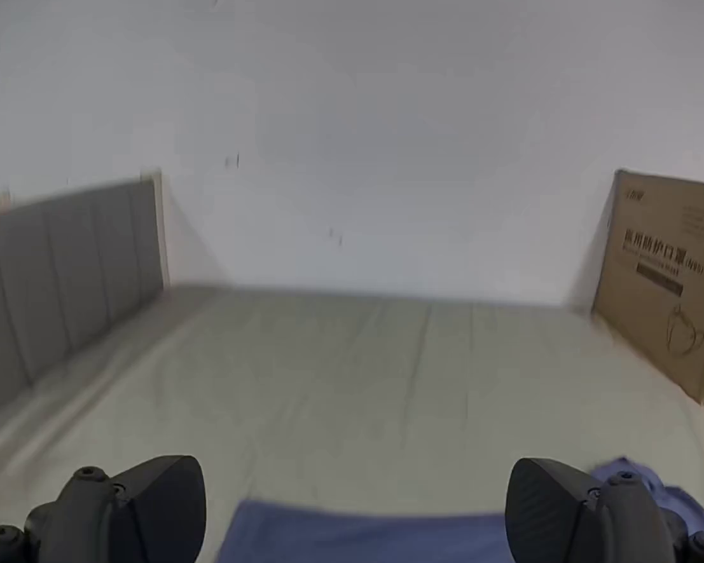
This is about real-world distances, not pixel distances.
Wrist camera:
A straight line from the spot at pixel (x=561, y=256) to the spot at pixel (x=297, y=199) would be 88 cm long.
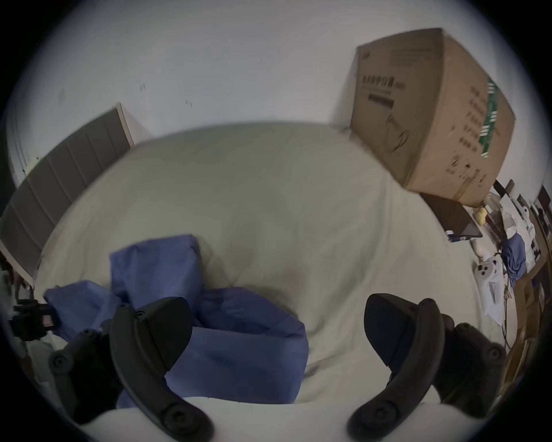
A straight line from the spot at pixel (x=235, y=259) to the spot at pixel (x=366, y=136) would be 72 cm long.
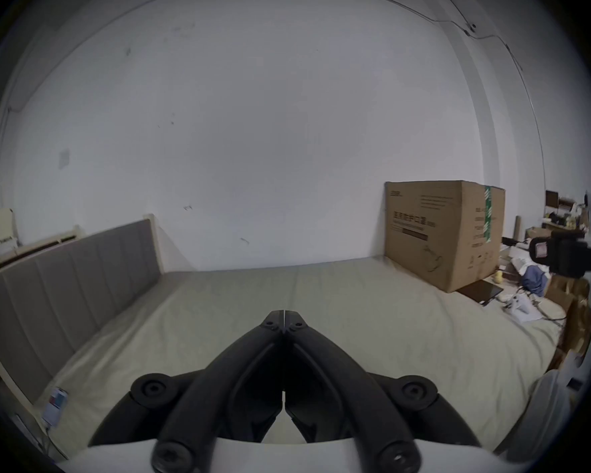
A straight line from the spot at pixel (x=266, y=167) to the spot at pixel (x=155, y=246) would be 84 cm long.
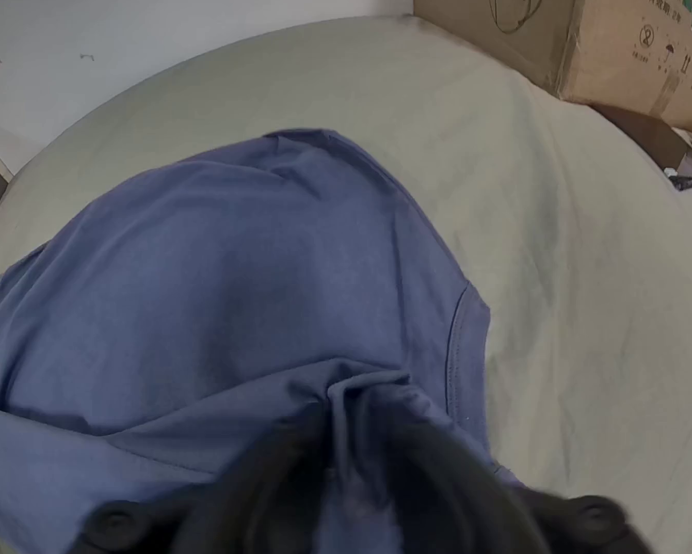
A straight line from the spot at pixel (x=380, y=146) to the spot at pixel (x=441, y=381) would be 18 cm long.
